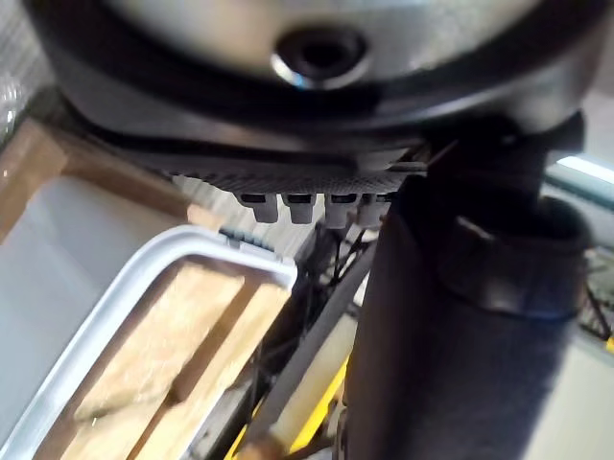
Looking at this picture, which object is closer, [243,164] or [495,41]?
[495,41]

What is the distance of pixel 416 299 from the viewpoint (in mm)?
50

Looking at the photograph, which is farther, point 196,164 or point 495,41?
point 196,164

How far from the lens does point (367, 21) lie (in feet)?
0.122

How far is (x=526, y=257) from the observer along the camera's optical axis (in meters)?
0.042

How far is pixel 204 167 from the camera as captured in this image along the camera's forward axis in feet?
0.206

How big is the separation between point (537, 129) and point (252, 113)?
5.0 centimetres

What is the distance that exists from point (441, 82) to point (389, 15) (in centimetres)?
1.2

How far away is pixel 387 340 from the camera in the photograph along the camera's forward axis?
0.187 ft

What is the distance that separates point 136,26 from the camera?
0.039 metres

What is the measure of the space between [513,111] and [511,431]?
0.175 feet

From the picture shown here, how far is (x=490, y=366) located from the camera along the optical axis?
0.046 meters

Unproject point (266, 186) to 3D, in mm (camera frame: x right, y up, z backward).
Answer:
(-15, 17, -81)

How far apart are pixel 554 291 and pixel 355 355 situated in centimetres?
4.3

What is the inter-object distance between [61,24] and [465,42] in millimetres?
56

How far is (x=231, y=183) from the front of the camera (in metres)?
0.079

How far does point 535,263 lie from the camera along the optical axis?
42 mm

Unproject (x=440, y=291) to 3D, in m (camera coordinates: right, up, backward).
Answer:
(0.020, -0.008, -0.046)

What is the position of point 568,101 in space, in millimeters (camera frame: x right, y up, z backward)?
(40, 23, -46)
